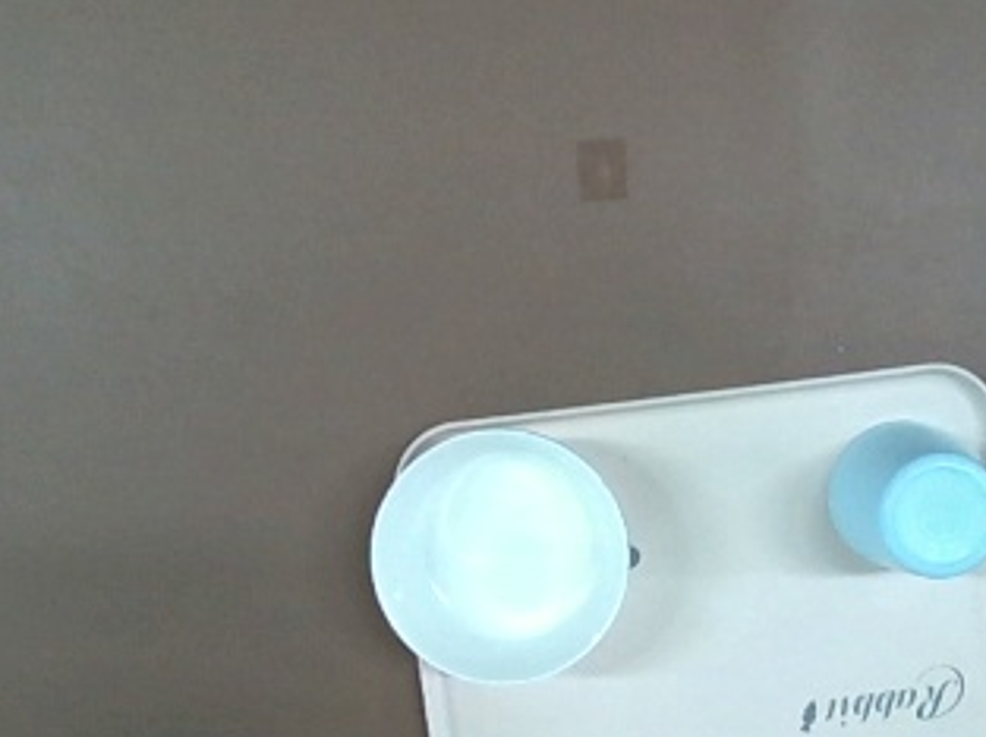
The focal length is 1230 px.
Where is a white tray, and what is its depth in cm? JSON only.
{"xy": [770, 675], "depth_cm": 62.7}
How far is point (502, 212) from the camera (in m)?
0.604
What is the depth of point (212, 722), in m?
0.624
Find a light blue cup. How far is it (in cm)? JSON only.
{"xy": [918, 508], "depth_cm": 52.3}
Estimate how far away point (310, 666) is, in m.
0.623
